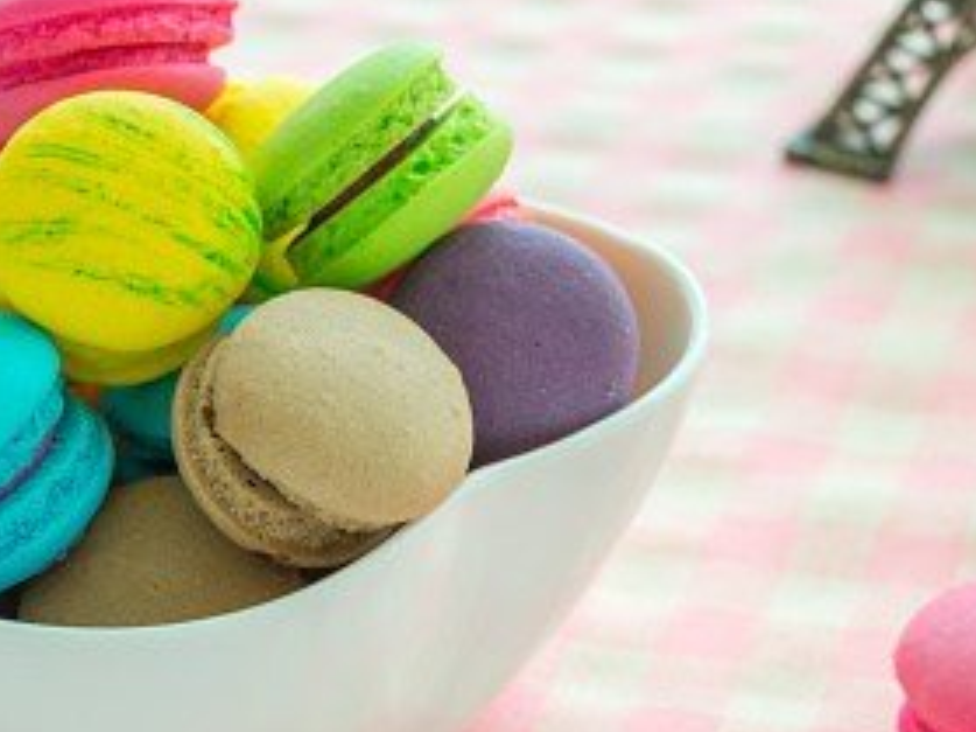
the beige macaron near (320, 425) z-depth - 0.452 m
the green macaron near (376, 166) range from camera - 0.483 m
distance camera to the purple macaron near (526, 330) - 0.486 m
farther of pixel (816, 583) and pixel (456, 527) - pixel (816, 583)
